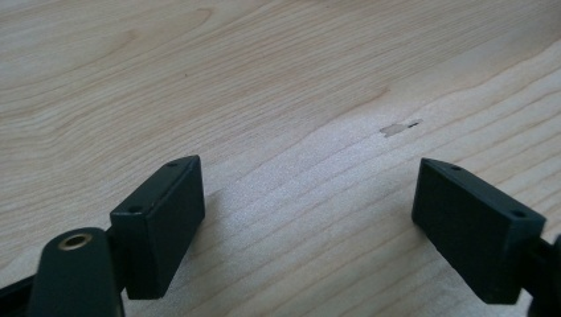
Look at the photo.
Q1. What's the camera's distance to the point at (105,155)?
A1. Approximately 11.6 cm.

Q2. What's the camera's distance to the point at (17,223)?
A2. Approximately 10.3 cm.

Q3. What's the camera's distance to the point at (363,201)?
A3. Approximately 10.8 cm.

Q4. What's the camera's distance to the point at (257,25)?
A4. Approximately 15.3 cm.

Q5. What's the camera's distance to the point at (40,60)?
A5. Approximately 14.1 cm.

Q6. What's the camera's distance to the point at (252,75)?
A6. Approximately 13.7 cm.

